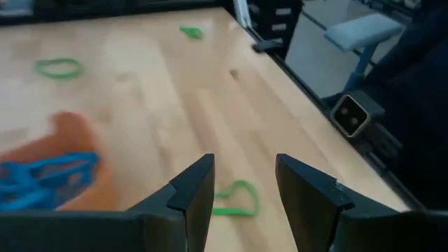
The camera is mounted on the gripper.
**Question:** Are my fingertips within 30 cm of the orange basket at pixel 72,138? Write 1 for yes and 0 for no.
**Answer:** 1

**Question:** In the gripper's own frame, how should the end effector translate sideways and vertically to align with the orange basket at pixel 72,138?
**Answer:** left 16.6 cm, then down 3.3 cm

